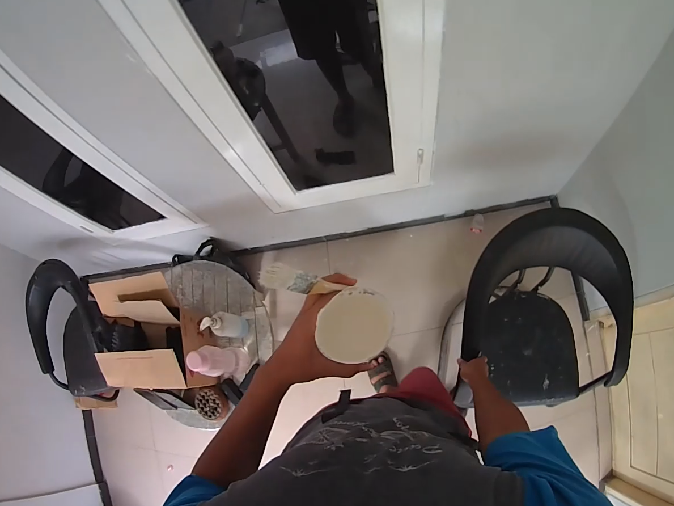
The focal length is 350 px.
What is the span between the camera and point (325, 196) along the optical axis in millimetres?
1266

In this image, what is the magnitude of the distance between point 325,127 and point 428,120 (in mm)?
1083

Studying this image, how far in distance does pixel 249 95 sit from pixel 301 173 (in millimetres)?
597

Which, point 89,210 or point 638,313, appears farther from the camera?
point 89,210

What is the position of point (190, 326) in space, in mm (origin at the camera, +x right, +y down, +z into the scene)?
(-429, 220, 945)

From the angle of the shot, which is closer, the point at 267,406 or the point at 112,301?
the point at 267,406

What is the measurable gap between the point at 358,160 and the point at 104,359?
1.51 metres

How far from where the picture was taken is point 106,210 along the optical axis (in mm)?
1687

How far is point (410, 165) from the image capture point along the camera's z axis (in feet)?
3.57

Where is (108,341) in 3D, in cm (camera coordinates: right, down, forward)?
(-72.8, 29.8, 91.3)

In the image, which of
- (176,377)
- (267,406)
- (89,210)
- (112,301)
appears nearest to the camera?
(267,406)

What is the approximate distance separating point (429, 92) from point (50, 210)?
4.591 feet

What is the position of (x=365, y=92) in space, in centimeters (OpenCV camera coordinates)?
(15.3, -92.1, 185.9)

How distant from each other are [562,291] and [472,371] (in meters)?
1.03

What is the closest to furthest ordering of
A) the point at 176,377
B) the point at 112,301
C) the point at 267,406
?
the point at 267,406 → the point at 176,377 → the point at 112,301

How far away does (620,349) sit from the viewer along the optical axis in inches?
29.63

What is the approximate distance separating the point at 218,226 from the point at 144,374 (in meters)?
0.72

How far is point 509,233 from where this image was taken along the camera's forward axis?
0.88m

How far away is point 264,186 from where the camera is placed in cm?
113.3

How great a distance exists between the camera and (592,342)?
1.31 m

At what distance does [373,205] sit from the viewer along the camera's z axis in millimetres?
1381

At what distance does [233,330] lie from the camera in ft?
3.20

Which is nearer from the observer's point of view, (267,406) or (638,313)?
(267,406)
